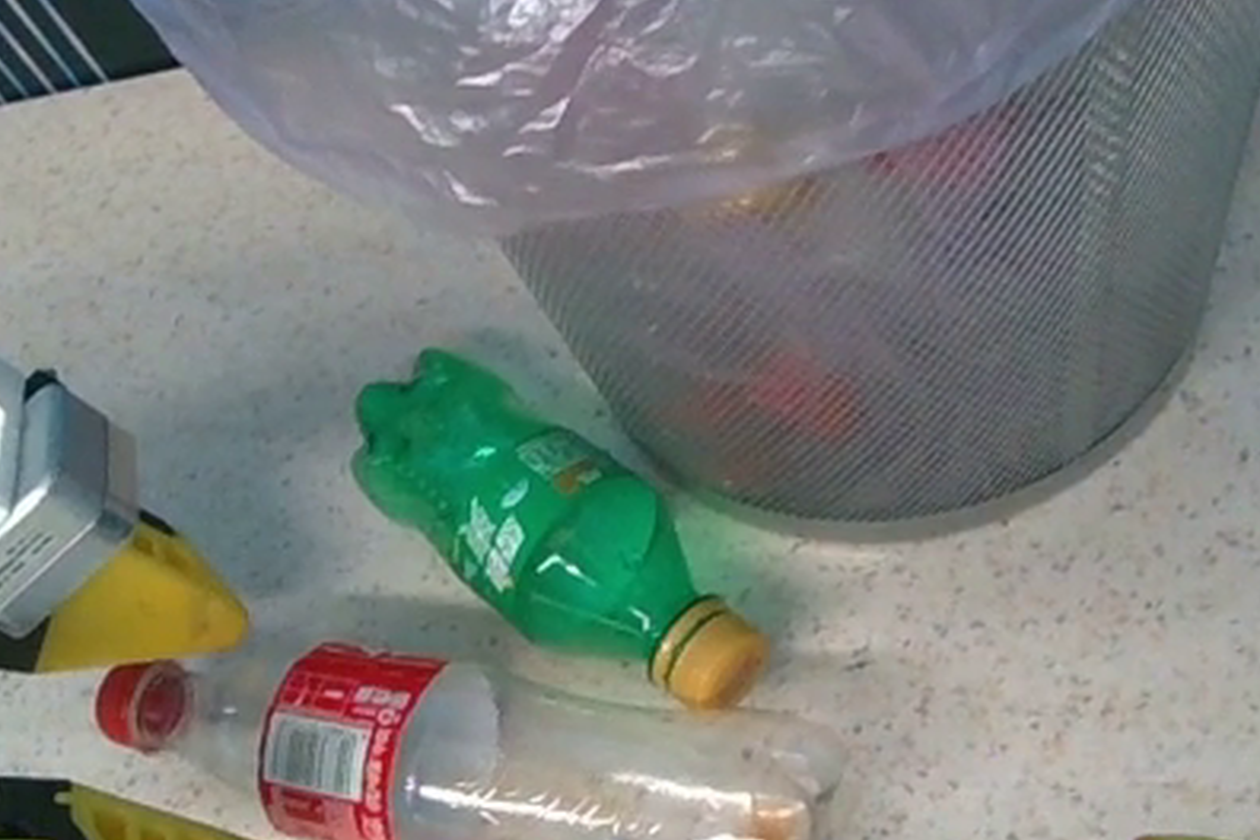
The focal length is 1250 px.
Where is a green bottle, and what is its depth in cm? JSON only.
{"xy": [548, 526], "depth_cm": 36.8}
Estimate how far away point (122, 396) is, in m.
0.549
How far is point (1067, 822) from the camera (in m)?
0.335
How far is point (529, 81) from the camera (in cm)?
19.9
